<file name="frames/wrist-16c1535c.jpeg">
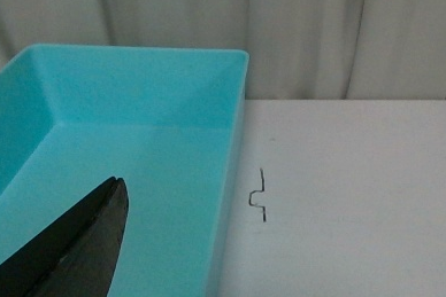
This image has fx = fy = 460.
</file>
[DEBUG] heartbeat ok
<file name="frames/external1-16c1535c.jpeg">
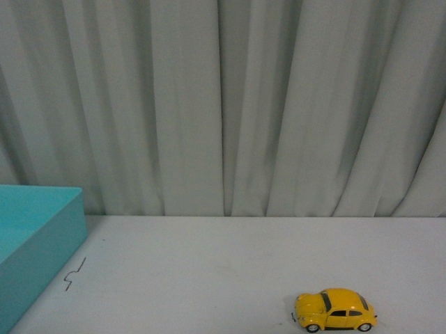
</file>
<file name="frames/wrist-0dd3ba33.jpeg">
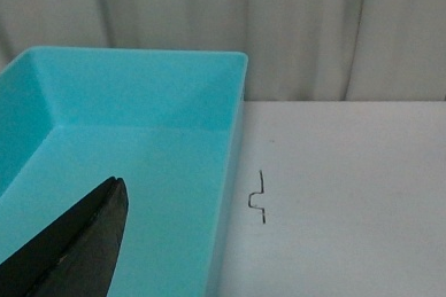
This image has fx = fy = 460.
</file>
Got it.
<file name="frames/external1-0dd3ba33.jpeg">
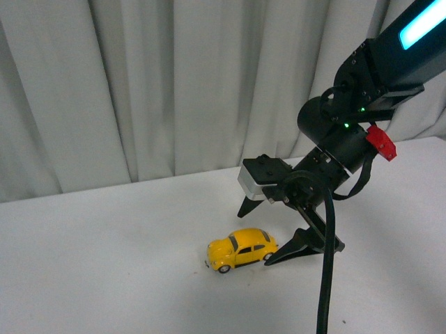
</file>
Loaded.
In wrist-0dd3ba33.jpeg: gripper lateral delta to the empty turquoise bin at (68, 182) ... 0.20 meters to the left
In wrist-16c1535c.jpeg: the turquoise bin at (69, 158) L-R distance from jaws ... 0.21 meters to the left
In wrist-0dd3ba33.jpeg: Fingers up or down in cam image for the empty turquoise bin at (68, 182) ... down
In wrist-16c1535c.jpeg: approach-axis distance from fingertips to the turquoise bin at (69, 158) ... 0.31 meters
